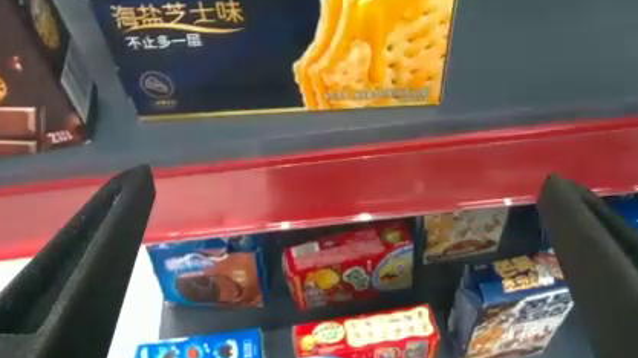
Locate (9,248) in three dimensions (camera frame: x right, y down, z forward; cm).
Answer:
(-15.1, 3.4, 23.8)

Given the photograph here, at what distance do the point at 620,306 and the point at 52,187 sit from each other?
219 millimetres

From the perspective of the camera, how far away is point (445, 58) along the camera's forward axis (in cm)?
22.2

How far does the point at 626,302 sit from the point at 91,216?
0.104 m

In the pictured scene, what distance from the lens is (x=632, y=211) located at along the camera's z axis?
0.489m

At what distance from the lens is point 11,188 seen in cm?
22.2

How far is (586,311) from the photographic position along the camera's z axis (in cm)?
10.5

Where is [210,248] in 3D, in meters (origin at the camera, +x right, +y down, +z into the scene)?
(-0.110, 0.071, 0.505)

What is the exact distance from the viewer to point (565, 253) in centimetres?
11.4

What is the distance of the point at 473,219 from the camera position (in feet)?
1.778

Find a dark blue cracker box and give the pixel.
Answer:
[276,19]

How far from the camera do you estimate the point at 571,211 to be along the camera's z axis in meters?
0.110

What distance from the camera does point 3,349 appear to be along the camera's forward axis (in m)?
0.072
